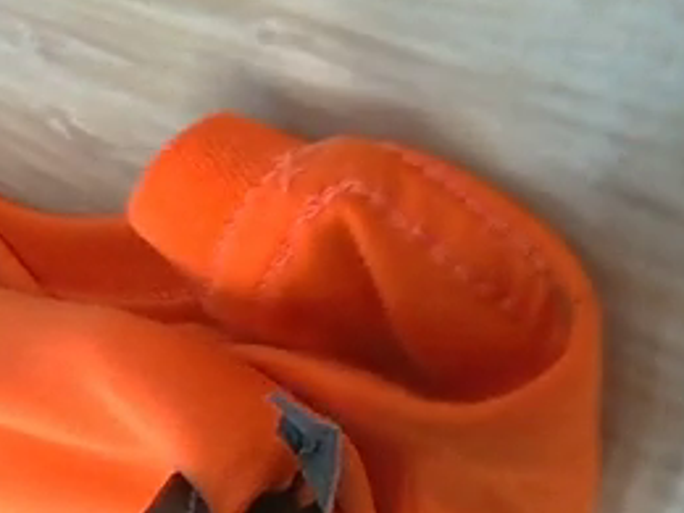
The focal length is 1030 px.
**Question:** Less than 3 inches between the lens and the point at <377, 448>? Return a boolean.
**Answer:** false

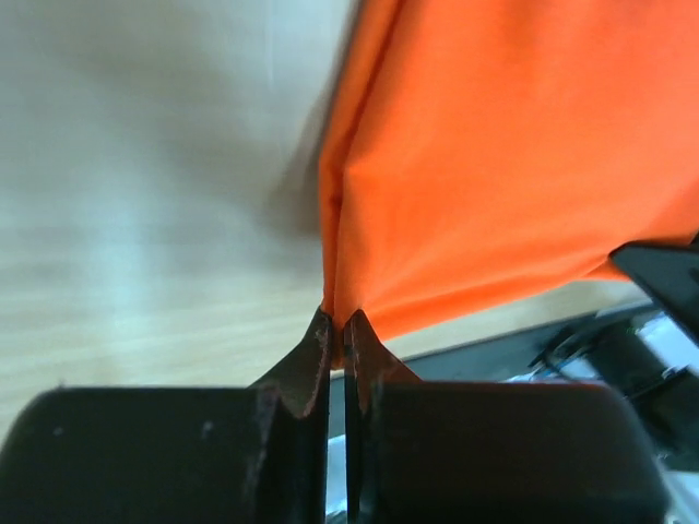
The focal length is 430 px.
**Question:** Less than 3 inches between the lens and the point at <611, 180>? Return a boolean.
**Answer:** false

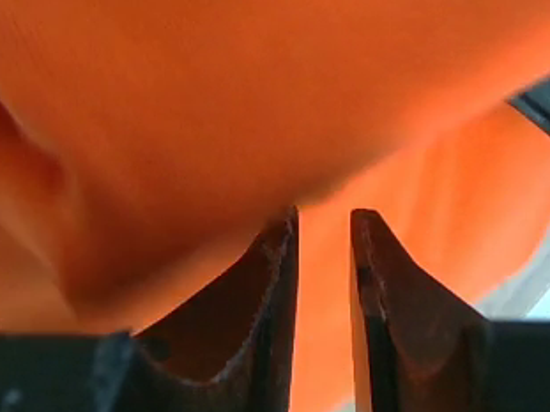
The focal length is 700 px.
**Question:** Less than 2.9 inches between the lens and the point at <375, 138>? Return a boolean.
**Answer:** false

